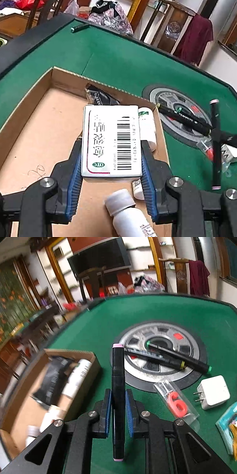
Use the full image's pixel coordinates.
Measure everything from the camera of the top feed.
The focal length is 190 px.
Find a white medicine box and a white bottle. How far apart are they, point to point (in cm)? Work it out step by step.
White medicine box: pixel (110, 140), depth ≈ 10.2 cm
White bottle: pixel (132, 228), depth ≈ 15.0 cm
Offset in the image plane ≈ 10.6 cm
Depth offset = 15.0 - 10.2 = 4.8 cm
Total distance = √(offset in the image plane² + depth offset²) = √(10.6² + 4.8²) = 11.6 cm
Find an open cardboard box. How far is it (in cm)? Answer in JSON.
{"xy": [26, 123], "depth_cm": 24.0}
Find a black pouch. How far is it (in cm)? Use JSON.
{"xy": [101, 97], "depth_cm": 29.5}
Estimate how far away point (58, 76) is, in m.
0.316
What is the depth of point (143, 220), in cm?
15.7
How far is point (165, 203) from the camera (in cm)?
6.7
